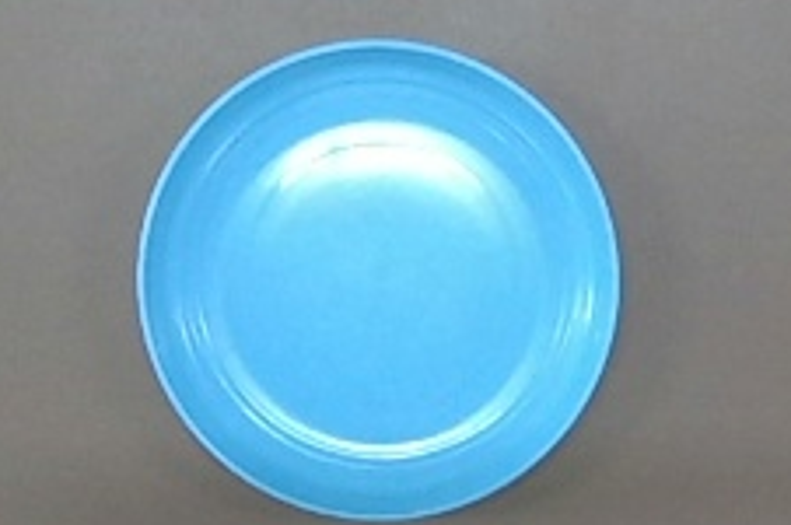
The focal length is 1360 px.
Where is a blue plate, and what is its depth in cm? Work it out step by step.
Position in the image: (379, 250)
Edge pixels: (138, 281), (617, 281)
Apparent span = 617 - 138 = 479 px
True span ≈ 19.7 cm
Depth = focal length · true span / apparent span = 1360 · 19.7 / 479 = 55.9 cm
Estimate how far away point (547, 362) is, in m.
0.57
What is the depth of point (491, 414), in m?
0.58
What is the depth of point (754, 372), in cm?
58.8
